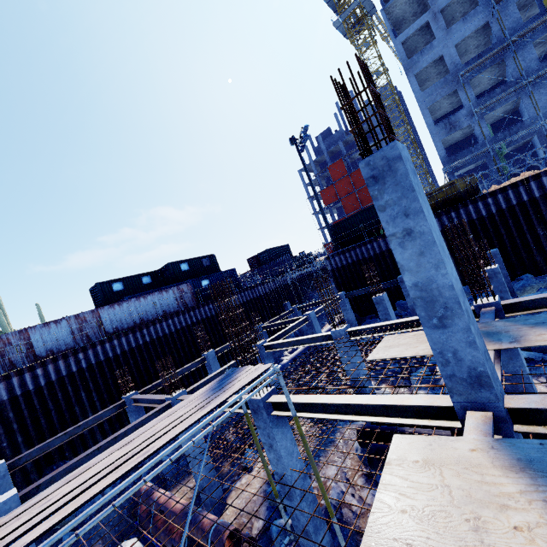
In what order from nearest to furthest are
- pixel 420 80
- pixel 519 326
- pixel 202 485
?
pixel 519 326
pixel 202 485
pixel 420 80

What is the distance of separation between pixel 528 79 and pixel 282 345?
32.3 metres

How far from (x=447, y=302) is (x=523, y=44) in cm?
3658

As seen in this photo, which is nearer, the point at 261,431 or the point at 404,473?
the point at 404,473

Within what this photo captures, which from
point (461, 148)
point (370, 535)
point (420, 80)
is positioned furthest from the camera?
point (461, 148)

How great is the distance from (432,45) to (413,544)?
4099 centimetres

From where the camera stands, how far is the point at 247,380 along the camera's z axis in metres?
5.02

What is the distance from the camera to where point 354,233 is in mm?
24219

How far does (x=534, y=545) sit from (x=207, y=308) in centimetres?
2296

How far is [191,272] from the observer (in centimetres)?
2962

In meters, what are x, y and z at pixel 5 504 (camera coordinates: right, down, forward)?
(-6.68, 5.77, 6.82)

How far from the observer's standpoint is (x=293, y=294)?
3956 centimetres

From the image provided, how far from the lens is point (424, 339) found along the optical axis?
7.18 m

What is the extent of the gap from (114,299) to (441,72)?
4519 cm

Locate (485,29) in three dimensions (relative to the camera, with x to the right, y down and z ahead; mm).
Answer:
(22035, -25316, 28375)

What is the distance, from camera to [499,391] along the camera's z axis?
4.03m

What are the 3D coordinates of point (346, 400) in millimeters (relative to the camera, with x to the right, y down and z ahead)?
(1530, 2657, 5727)

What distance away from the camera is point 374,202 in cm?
432

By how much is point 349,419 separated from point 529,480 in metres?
3.17

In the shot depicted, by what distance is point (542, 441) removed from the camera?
3.17 m

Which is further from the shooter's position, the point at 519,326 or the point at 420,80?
the point at 420,80

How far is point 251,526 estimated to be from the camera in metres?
9.17

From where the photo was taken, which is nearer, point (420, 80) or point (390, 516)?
point (390, 516)
